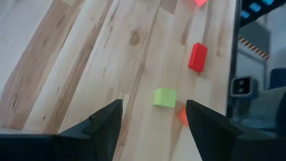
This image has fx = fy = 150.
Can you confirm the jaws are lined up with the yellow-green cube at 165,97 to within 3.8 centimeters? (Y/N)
N.
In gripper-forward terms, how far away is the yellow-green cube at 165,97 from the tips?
13.7 centimeters.
